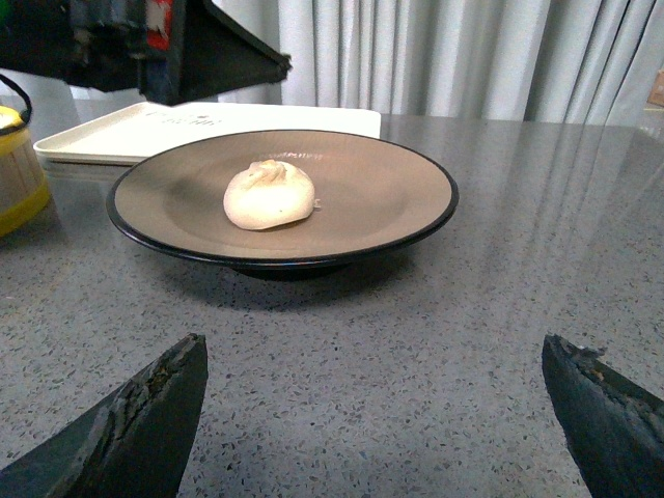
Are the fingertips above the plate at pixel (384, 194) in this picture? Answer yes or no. No.
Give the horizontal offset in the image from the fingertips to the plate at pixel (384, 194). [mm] 29 right
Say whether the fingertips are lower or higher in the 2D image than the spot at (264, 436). Higher.
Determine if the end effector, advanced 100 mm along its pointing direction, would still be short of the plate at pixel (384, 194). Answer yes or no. Yes.
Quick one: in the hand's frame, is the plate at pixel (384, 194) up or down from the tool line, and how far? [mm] 43 down
